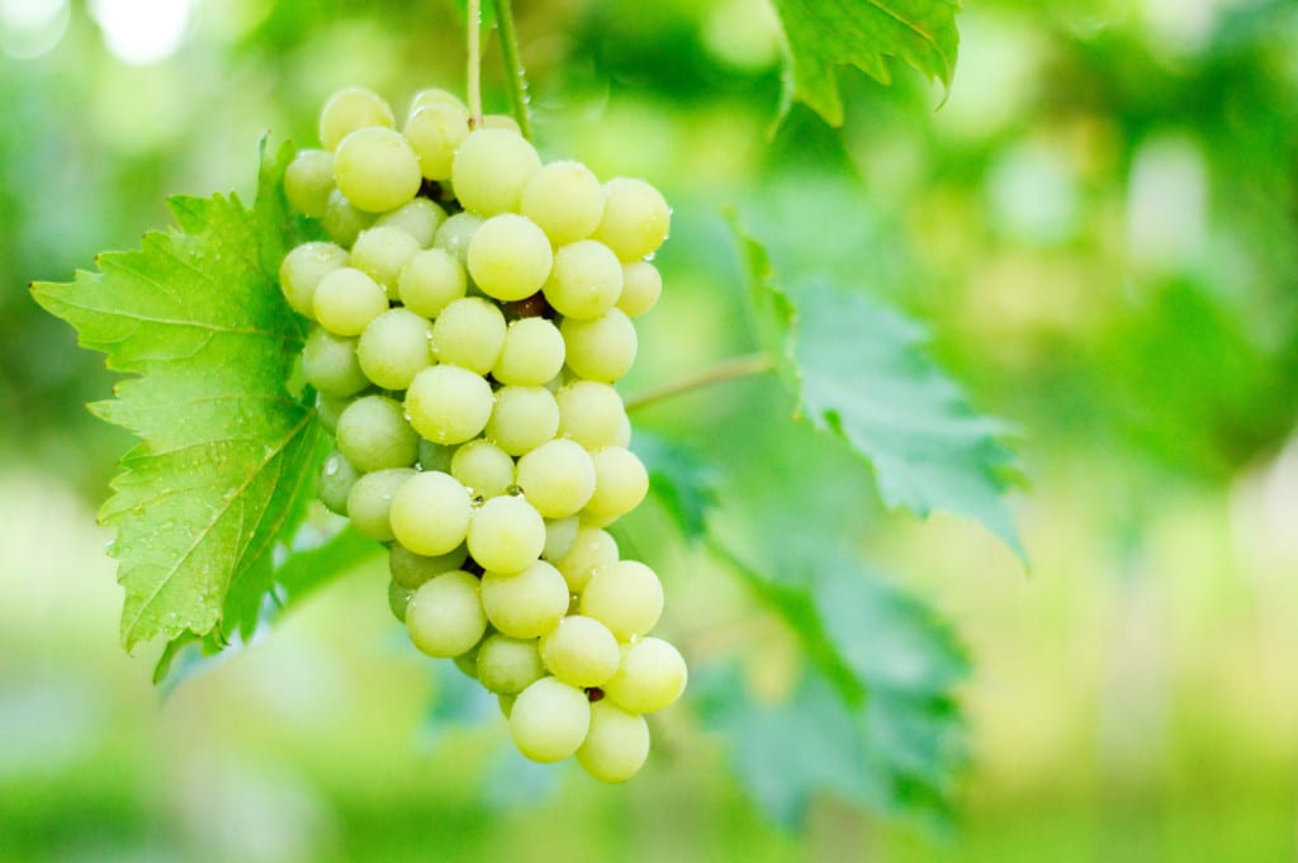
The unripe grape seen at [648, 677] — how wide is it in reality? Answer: 1.7 cm
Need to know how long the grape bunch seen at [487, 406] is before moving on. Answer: 14.8 cm
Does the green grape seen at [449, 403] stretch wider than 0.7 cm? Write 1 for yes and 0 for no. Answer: 1
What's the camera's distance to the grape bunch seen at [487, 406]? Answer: 39.1 cm
